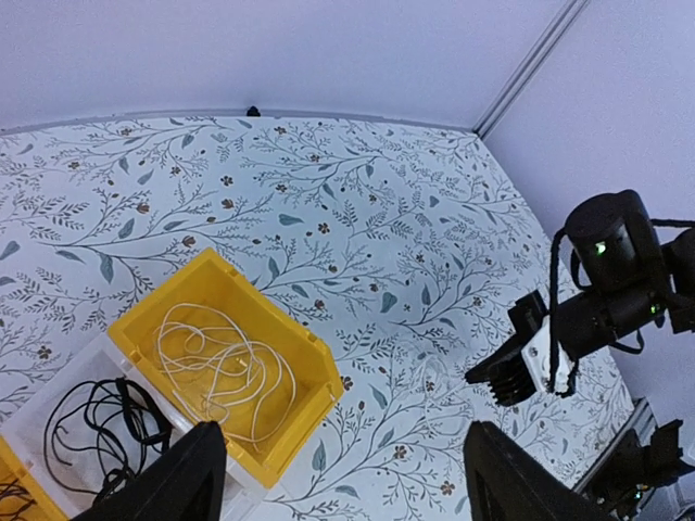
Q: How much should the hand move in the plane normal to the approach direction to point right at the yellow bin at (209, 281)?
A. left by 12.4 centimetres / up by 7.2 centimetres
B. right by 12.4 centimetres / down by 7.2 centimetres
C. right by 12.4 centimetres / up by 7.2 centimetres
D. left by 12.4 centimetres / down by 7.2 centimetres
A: D
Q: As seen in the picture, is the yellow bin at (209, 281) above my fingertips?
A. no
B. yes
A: B
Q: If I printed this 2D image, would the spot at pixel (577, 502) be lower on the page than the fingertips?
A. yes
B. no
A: A
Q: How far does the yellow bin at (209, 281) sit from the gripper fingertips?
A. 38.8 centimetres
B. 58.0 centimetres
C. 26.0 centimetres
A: C
